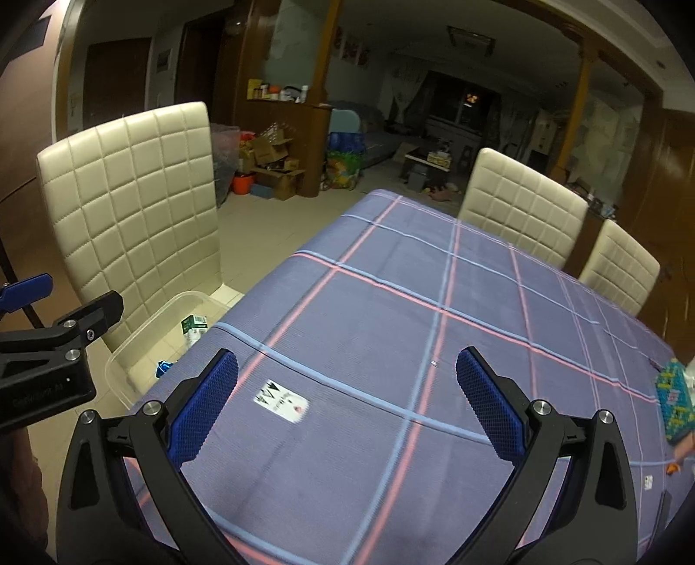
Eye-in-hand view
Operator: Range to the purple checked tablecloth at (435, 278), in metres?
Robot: That's 0.397 m.
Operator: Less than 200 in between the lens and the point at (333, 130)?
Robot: Yes.
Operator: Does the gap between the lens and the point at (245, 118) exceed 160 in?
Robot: No.
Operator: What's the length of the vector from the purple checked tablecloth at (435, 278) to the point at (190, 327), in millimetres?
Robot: About 446 mm apart.
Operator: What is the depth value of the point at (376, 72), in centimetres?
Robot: 406.1 cm from the camera.
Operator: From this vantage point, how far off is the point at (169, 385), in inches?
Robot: Close to 7.5 in.
